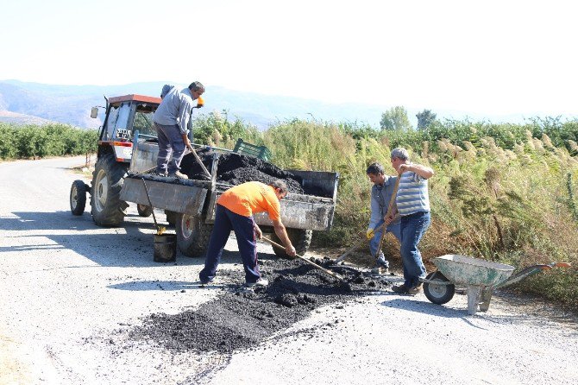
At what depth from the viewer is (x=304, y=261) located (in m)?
8.59

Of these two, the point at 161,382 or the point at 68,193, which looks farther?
the point at 68,193

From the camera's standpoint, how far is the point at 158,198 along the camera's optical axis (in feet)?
30.3

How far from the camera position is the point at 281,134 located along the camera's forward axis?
17.5m

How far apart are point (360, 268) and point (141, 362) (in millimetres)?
5112

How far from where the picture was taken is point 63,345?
523 centimetres

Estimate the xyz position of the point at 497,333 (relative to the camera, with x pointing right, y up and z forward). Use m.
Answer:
(2.01, -1.36, 6.10)

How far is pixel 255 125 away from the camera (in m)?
22.8

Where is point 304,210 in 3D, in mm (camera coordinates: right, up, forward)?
(229, -254, 9062)

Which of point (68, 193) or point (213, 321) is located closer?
point (213, 321)

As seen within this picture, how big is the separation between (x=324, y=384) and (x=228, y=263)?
183 inches

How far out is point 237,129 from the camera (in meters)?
25.3

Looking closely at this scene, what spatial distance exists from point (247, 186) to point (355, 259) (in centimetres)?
354

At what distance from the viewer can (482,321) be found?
6523mm

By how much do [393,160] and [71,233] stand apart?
5925mm

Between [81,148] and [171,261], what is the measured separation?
5300cm

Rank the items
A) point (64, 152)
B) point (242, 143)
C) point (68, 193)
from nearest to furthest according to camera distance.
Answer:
point (242, 143)
point (68, 193)
point (64, 152)

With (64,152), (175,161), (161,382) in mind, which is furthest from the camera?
(64,152)

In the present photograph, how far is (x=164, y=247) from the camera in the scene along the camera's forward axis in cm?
871

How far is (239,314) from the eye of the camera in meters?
6.29

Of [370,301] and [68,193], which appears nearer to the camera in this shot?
[370,301]

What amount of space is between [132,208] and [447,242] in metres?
8.41

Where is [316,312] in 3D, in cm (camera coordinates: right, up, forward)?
(28, -124, 650)
